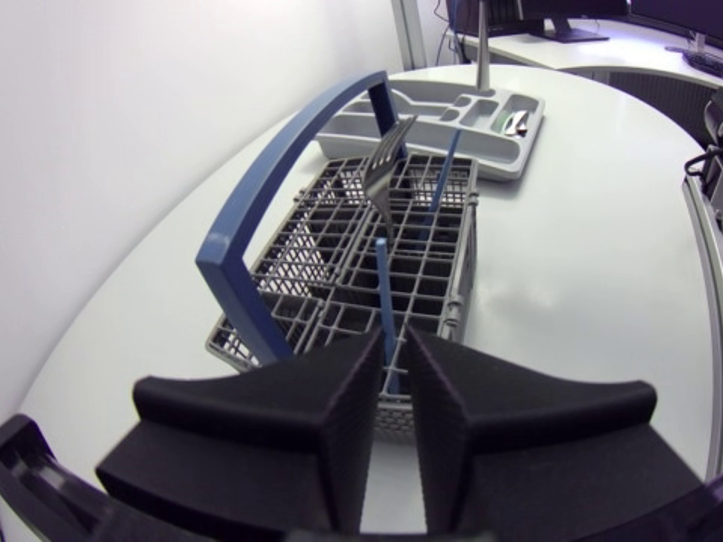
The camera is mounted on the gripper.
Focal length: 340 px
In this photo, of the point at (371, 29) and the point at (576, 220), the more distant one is the point at (371, 29).
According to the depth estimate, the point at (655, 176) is 35.7 centimeters from the camera.
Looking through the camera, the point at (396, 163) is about 29.0 centimeters away.
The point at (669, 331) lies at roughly 22.5 centimeters from the camera.
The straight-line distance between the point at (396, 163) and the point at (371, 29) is 104.8 centimeters.
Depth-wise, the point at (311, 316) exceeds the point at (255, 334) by 6.4 centimeters.
